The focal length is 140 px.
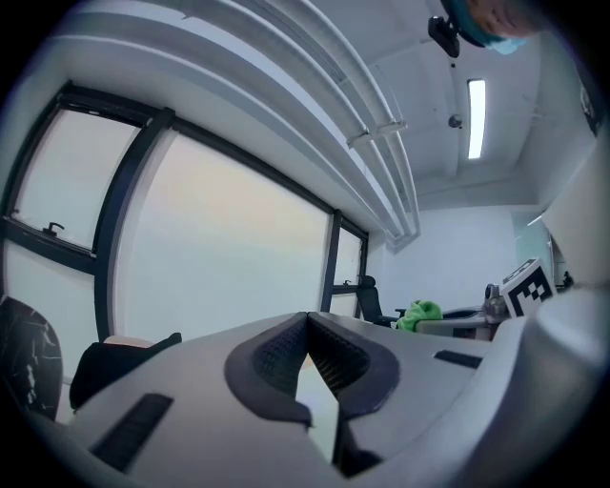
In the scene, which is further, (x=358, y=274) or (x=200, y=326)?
(x=358, y=274)

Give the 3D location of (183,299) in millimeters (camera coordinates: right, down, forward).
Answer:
(-674, 307, 641)

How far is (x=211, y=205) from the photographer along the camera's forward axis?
29.85 inches

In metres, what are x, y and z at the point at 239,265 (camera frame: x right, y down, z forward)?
(-0.416, 0.132, 0.885)

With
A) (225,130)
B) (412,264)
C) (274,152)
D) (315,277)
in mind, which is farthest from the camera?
(412,264)

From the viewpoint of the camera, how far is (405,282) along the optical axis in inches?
90.25

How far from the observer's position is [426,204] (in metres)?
2.327

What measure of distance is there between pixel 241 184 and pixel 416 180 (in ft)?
11.398

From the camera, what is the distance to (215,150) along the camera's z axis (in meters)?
0.739

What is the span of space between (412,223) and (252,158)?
97.64 inches

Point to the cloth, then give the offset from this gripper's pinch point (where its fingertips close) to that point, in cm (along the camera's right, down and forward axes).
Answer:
(418, 314), offset (16.7, 5.2, 6.4)

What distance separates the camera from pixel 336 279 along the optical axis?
1610 millimetres

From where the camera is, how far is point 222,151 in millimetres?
754

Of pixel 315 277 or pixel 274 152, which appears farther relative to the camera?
pixel 315 277

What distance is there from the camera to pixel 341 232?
1.666 m

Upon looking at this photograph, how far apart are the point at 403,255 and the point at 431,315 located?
286.0cm

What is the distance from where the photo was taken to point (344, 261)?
1719mm

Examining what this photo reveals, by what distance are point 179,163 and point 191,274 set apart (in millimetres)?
646
